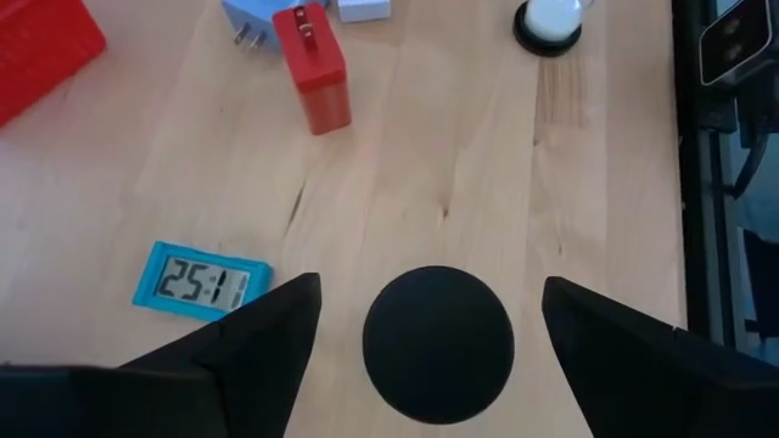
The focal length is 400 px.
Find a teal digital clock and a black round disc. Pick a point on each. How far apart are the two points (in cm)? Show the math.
Teal digital clock: at (200, 280), depth ≈ 20.8 cm
Black round disc: at (440, 344), depth ≈ 11.3 cm
Offset across the image ≈ 11.6 cm
Depth offset = 20.8 - 11.3 = 9.5 cm
Distance = √(offset across the image² + depth offset²) = √(11.6² + 9.5²) = 15.0 cm
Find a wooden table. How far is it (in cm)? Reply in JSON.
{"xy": [584, 183], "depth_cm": 24.4}
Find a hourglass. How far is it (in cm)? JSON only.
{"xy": [549, 22], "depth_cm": 25.6}
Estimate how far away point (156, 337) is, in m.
0.210
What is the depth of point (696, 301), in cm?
22.5
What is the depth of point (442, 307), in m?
0.117
